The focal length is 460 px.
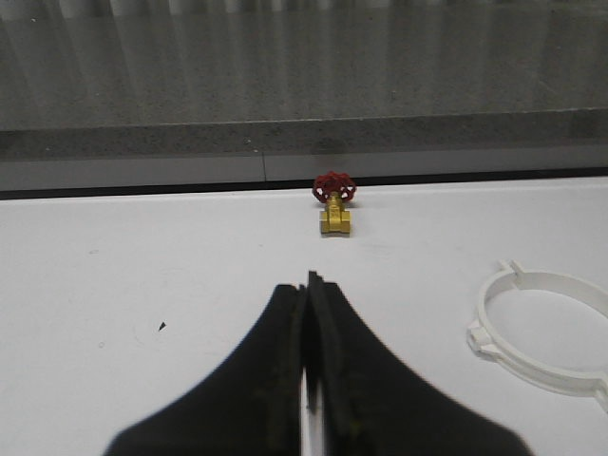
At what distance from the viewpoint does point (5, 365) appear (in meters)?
0.39

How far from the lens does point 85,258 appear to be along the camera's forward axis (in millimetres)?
505

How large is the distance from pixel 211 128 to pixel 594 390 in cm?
45.2

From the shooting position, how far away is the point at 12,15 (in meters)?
1.06

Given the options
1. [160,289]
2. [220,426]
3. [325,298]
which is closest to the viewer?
[220,426]

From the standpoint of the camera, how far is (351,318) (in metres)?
0.10

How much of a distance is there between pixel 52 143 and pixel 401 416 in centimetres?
60.8

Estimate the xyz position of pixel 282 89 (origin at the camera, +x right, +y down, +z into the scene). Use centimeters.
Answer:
(-3.0, -16.0, 63.7)

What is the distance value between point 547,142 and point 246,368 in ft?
1.93

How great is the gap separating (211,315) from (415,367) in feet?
0.61

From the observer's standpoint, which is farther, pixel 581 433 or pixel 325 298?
pixel 581 433

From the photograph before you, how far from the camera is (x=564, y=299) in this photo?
431 mm

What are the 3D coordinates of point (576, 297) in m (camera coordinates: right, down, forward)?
(0.249, 0.083, 0.431)

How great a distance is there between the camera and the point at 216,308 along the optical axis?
43.7 centimetres

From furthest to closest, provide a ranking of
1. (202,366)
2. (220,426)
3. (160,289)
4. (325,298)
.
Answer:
(160,289) → (202,366) → (325,298) → (220,426)

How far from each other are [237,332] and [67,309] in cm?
16.7

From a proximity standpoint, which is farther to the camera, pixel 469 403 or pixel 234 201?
pixel 234 201

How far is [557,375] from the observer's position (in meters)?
0.34

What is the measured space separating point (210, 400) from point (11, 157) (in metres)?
0.63

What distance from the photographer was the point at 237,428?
0.06m

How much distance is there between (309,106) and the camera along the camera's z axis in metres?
0.58

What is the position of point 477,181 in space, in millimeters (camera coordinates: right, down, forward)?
(224, -32, 608)

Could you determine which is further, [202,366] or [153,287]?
[153,287]
